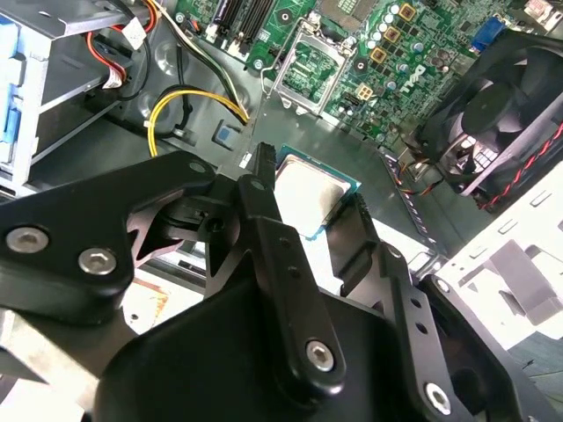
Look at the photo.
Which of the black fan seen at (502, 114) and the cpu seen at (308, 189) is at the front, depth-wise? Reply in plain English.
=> The nearer to the camera, of the black fan seen at (502, 114) and the cpu seen at (308, 189), is the cpu.
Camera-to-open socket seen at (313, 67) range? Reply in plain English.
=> In camera coordinates, the open socket seen at (313, 67) has a depth of 0.301 meters.
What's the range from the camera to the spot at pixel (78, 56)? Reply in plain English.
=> The depth of the spot at pixel (78, 56) is 0.257 meters.
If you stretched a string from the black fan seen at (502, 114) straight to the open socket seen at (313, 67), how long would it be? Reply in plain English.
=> The direct distance between the black fan seen at (502, 114) and the open socket seen at (313, 67) works out to 0.156 meters.
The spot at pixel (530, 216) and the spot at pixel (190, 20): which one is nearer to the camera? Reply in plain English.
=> When the spot at pixel (530, 216) and the spot at pixel (190, 20) are compared by distance to the camera, the closer is the spot at pixel (530, 216).
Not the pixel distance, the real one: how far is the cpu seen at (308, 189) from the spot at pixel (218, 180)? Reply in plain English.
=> The vector from the cpu seen at (308, 189) to the spot at pixel (218, 180) has a length of 0.045 meters.
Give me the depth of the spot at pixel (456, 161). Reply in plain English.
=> The z-distance from the camera to the spot at pixel (456, 161) is 0.232 meters.
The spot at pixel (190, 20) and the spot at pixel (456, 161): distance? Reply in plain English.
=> A string stretched from the spot at pixel (190, 20) to the spot at pixel (456, 161) would measure 0.225 meters.
